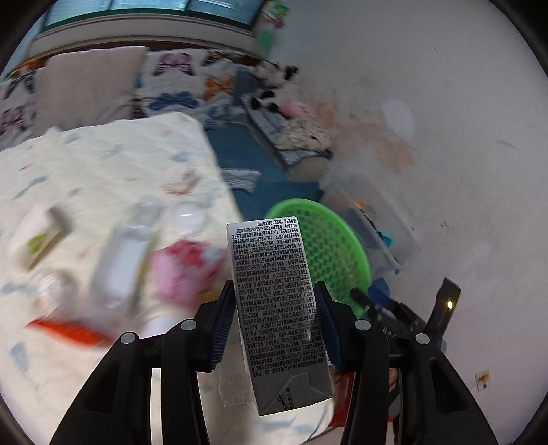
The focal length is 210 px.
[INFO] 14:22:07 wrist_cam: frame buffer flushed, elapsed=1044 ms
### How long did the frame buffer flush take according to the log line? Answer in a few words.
It took 1044 ms.

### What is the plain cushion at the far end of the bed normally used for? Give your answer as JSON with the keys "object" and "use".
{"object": "pillow", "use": "resting the head or back on a bed"}

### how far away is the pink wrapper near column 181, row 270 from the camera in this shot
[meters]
0.208

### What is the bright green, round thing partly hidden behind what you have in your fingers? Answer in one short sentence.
It looks like an open, round container, such as a basin or bin.

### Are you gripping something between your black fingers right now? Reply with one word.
Yes

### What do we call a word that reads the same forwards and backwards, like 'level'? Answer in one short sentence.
It is called a palindrome.

